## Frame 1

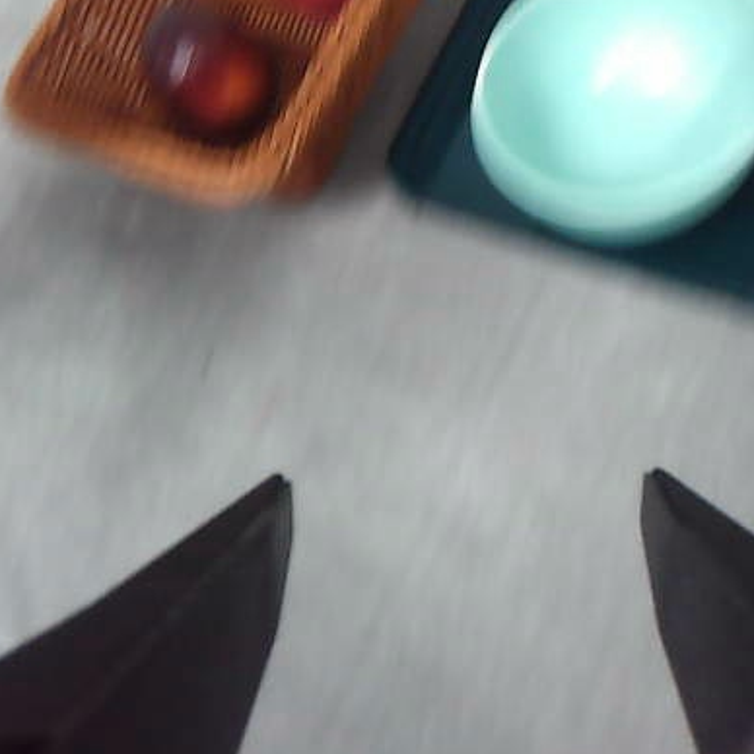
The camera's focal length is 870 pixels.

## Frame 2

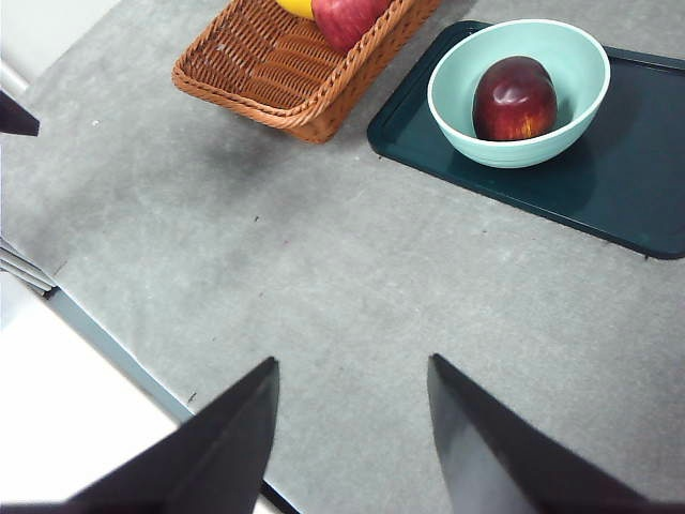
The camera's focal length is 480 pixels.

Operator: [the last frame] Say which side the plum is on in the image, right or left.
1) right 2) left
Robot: 1)
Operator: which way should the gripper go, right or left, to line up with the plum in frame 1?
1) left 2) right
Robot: 1)
